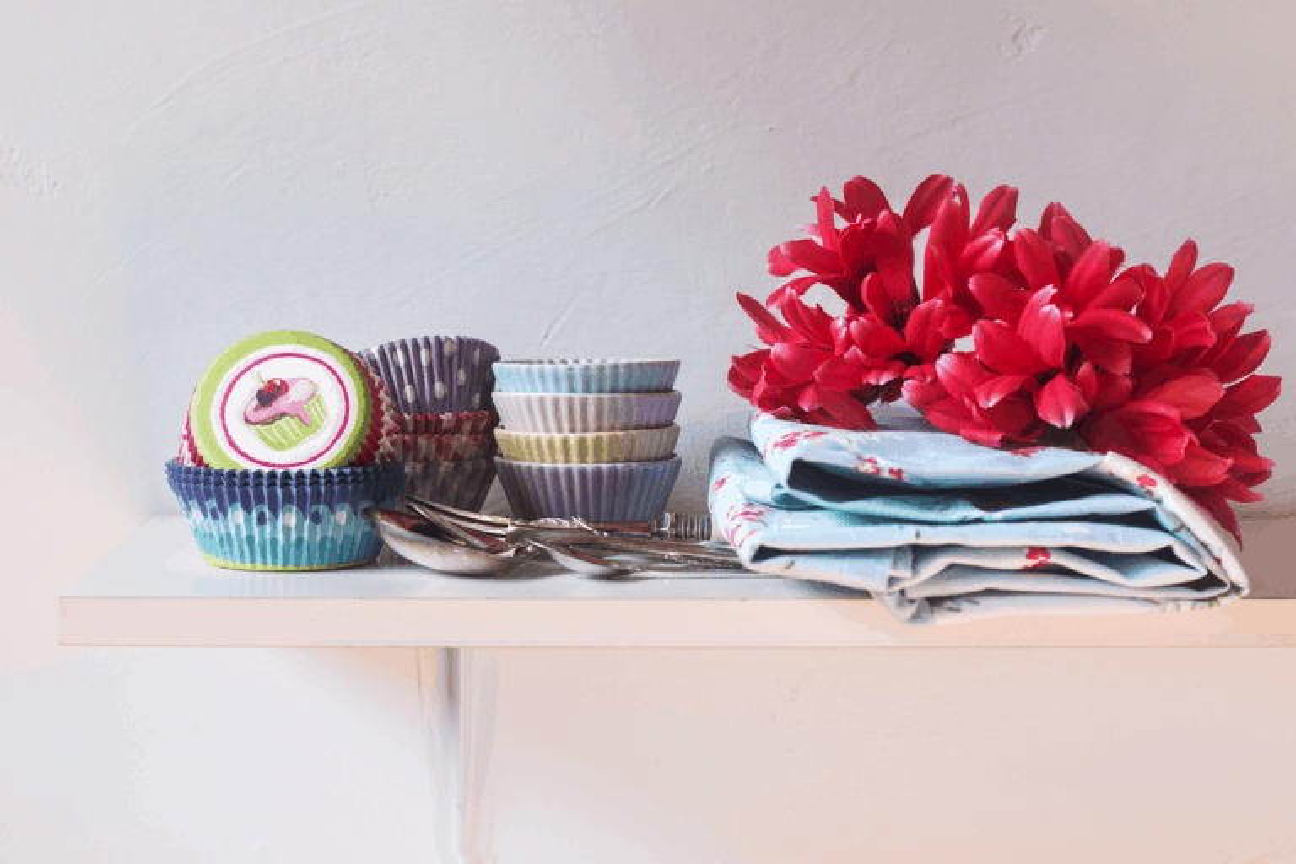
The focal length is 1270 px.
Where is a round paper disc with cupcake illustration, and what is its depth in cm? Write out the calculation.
Location: (282, 405)
Endpoints: (191, 412), (372, 397)
Size in the image = sqrt((372 - 191)^2 + (412 - 397)^2) = 182 px
Physical size ≈ 6.4 cm
Depth = focal length * physical size / size in the image = 1270 * 6.4 / 182 = 44.7 cm
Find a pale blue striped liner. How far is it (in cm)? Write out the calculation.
Location: (586, 375)
Endpoints: (495, 377), (677, 373)
Size in the image = sqrt((677 - 495)^2 + (377 - 373)^2) = 182 px
Physical size ≈ 6.8 cm
Depth = focal length * physical size / size in the image = 1270 * 6.8 / 182 = 47.5 cm
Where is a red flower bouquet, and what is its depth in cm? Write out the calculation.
Location: (1018, 333)
Endpoints: (739, 297), (1276, 394)
Size in the image = sqrt((1276 - 739)^2 + (394 - 297)^2) = 546 px
Physical size ≈ 18.1 cm
Depth = focal length * physical size / size in the image = 1270 * 18.1 / 546 = 42.1 cm
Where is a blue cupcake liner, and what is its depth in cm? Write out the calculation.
Location: (286, 515)
Endpoints: (184, 513), (394, 505)
Size in the image = sqrt((394 - 184)^2 + (513 - 505)^2) = 210 px
Physical size ≈ 7.2 cm
Depth = focal length * physical size / size in the image = 1270 * 7.2 / 210 = 43.5 cm
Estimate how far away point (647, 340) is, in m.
0.575
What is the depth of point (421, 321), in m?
0.571
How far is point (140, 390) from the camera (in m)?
0.569
